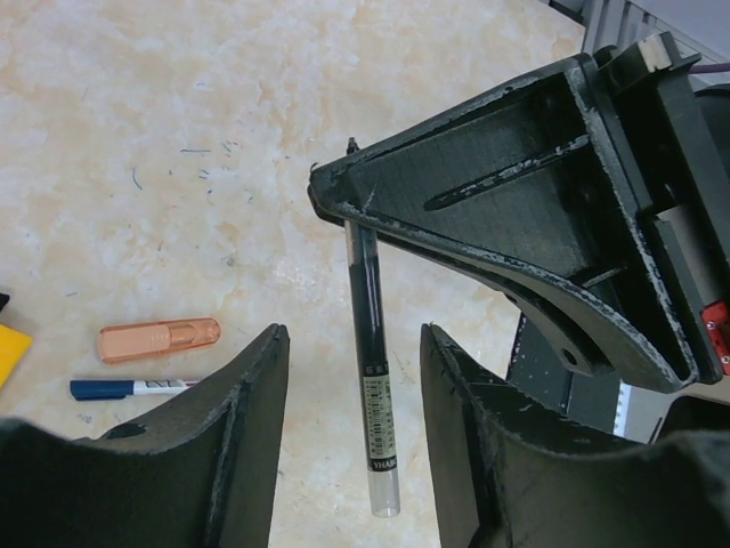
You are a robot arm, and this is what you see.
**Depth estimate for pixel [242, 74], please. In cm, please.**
45.1

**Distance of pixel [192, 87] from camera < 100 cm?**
Yep.

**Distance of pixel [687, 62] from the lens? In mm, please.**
126

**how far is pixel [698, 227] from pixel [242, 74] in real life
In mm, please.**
413

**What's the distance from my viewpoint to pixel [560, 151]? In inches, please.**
5.6

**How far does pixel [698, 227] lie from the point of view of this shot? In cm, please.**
13.5

